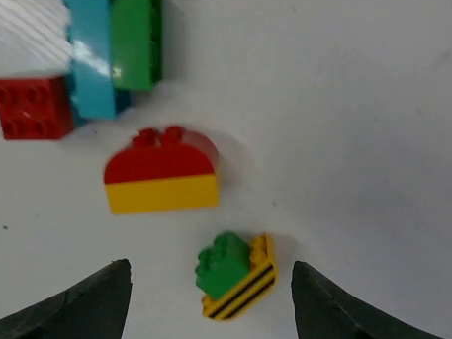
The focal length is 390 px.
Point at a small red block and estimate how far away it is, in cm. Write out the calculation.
Position in the image: (32, 108)
Edge pixels: (30, 77), (33, 140)
Apparent span = √((33 - 30)² + (140 - 77)²) = 63 px
True span ≈ 3.1 cm
Distance from the camera = focal length · true span / apparent span = 390 · 3.1 / 63 = 19.2 cm
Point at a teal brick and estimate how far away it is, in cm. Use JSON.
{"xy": [88, 54], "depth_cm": 18.5}
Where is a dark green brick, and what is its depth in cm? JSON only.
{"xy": [136, 36], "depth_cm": 18.1}
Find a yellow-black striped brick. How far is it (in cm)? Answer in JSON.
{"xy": [245, 294], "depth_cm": 24.5}
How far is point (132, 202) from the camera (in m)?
0.221
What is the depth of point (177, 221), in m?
0.261
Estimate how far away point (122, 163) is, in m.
0.212
